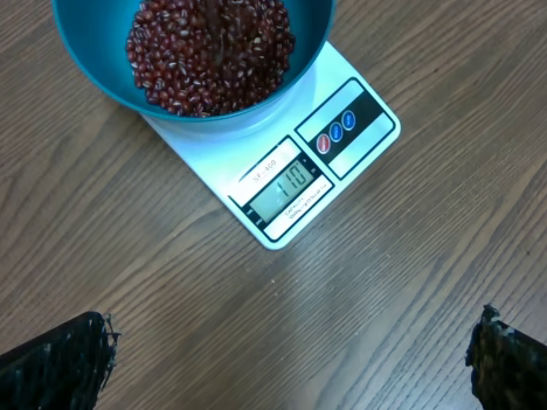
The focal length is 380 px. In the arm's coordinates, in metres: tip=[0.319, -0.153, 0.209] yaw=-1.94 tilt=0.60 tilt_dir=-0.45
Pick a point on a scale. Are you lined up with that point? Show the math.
Scale: pixel (258, 147)
Spot straight below the gripper: (278, 279)
Error right in the picture: about -0.018 m
Error up in the picture: about 0.101 m
Picture right, in the arm's axes = (cos(yaw), sin(yaw)) = (cos(-1.94), sin(-1.94)) = (-0.361, -0.933)
Picture up, in the arm's axes = (-sin(yaw), cos(yaw)) = (0.933, -0.361)
Move = error right * picture right + error up * picture up = -0.018 * (-0.361, -0.933) + 0.101 * (0.933, -0.361) = (0.101, -0.020) m
Goal = tip + move = (0.319, -0.153) + (0.101, -0.020) = (0.420, -0.173) m
Length of the move = sqrt(0.101^2 + (-0.020)^2) = 0.103 m
Lined up (within 0.02 m)? 0.103 >= 0.02, so no
